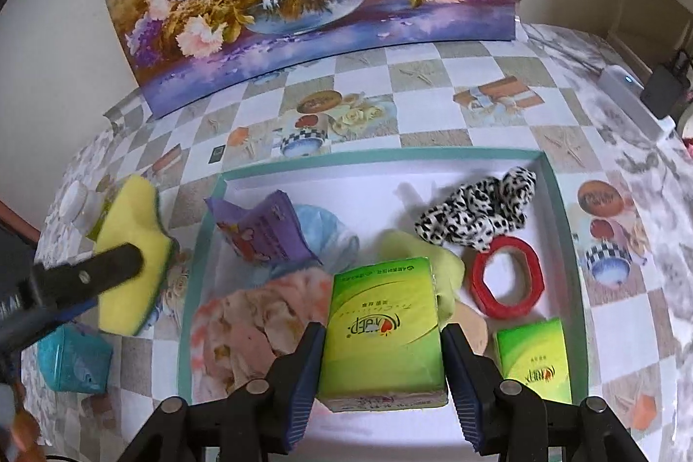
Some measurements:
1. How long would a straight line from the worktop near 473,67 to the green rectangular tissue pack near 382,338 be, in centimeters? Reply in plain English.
The 3D distance between the worktop near 473,67 and the green rectangular tissue pack near 382,338 comes to 33.3cm.
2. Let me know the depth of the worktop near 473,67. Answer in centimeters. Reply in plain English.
Relative to the camera, the worktop near 473,67 sits at a depth of 29.7cm.
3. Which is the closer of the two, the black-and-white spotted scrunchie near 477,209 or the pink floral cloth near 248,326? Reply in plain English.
Comparing how far the black-and-white spotted scrunchie near 477,209 and the pink floral cloth near 248,326 are from the camera, the nearer is the pink floral cloth.
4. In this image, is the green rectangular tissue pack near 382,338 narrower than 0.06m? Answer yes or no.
yes
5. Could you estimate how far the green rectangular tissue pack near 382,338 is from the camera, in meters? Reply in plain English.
The green rectangular tissue pack near 382,338 lies at roughly 0.106m from the camera.
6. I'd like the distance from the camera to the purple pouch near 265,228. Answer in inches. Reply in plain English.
The distance from the camera to the purple pouch near 265,228 is 7.3in.
